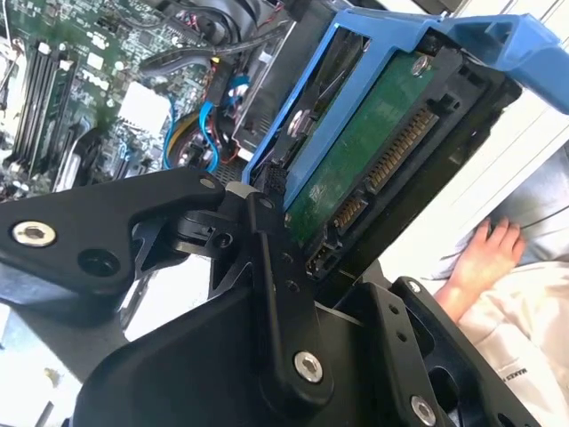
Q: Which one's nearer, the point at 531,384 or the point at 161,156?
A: point at 161,156
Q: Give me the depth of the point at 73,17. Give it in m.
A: 0.328
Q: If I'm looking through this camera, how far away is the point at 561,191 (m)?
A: 0.665
